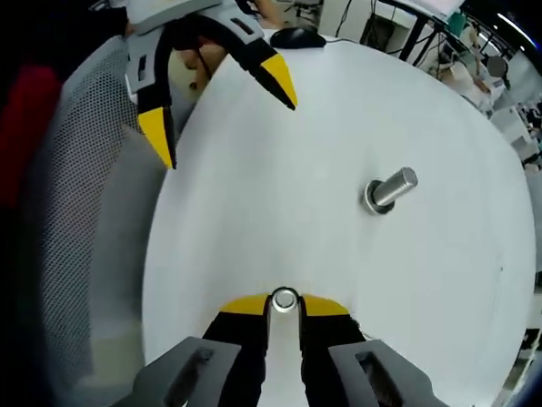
* **the spot at [159, 271] distance to camera:** 16.8 cm
* **viewer distance to the spot at [294, 276]:** 16.7 cm
* **farther of the spot at [282, 376] and the spot at [403, 74]:** the spot at [403, 74]
* **depth of the spot at [330, 183]:** 19.3 cm
* **Euclidean the spot at [282, 376]–the spot at [403, 74]:** 55.3 cm
* **camera depth of the spot at [173, 87]:** 20.1 cm
* **the spot at [392, 129] camera distance:** 21.9 cm
